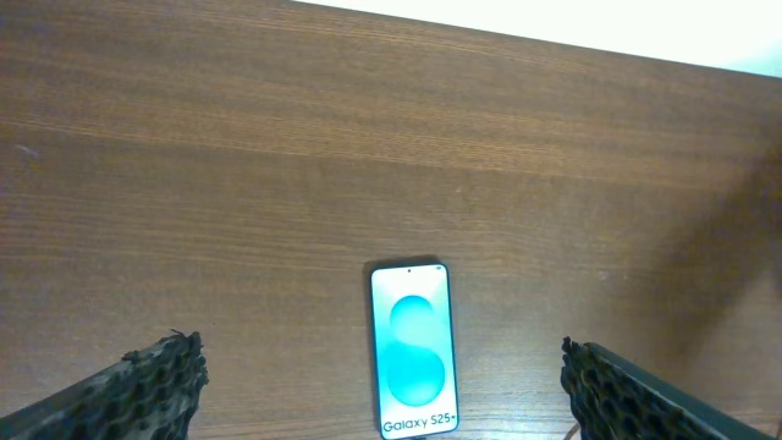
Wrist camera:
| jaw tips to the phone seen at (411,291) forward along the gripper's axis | 232 millimetres |
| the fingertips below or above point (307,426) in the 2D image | Above |
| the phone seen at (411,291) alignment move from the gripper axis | Right: 17 millimetres and down: 149 millimetres |
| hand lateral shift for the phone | Right: 17 millimetres |
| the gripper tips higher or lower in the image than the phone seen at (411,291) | Lower |
